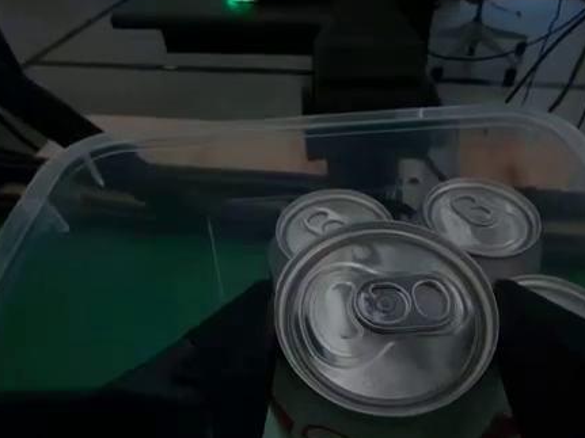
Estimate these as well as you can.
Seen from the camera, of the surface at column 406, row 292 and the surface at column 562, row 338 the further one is the surface at column 406, row 292.
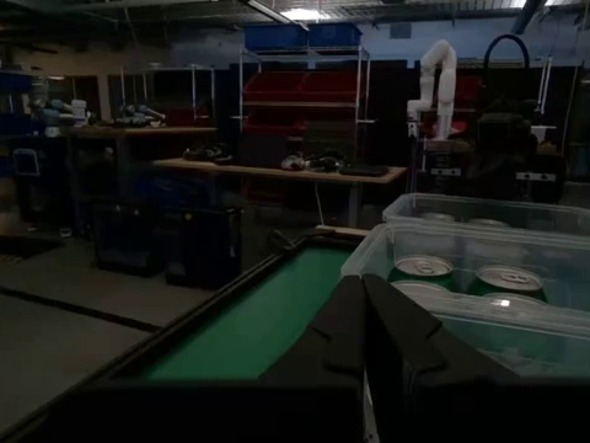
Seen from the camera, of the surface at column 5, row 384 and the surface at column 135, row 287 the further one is the surface at column 135, row 287.
